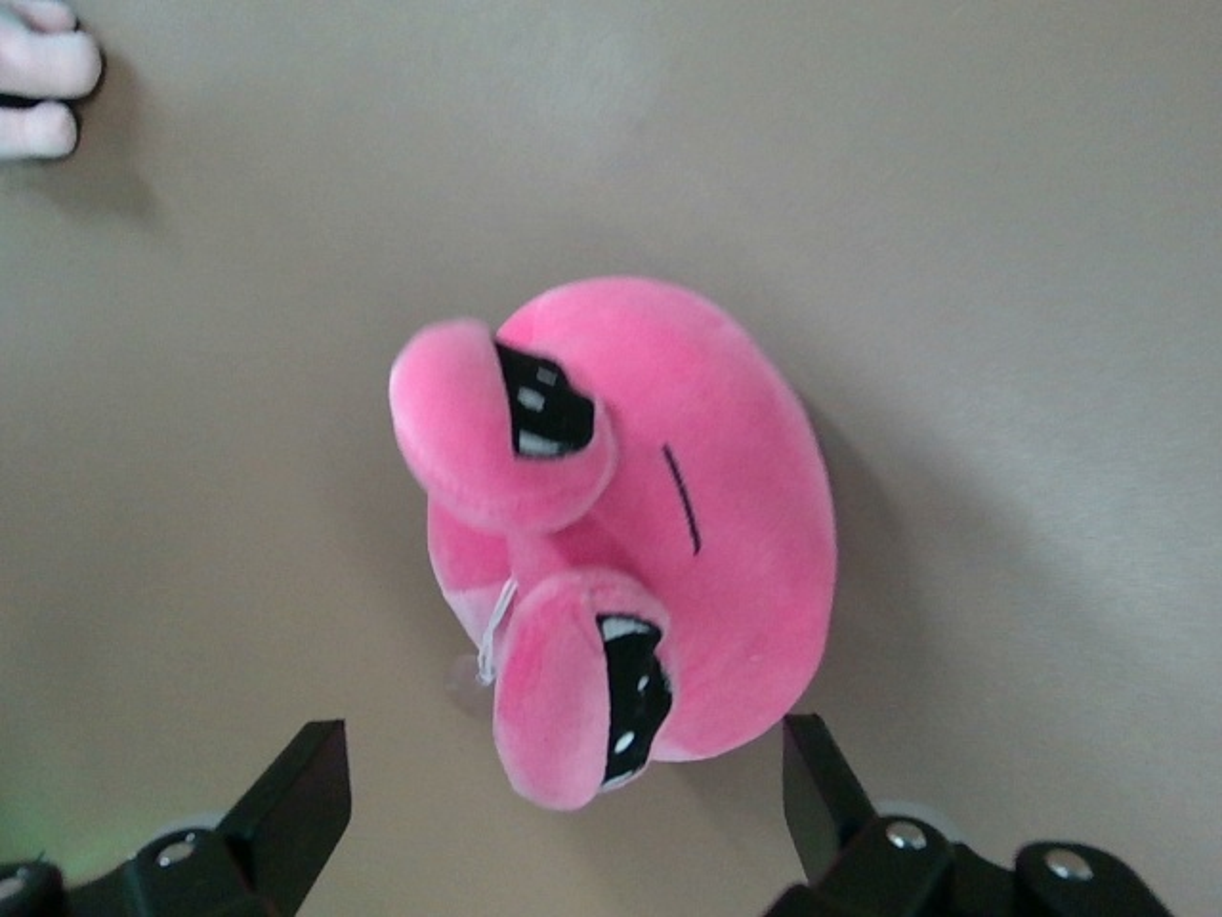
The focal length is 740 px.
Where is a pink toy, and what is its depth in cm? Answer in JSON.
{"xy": [632, 528], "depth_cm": 20.5}
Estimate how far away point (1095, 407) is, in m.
0.282
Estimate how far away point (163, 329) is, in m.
0.505
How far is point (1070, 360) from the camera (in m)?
0.286
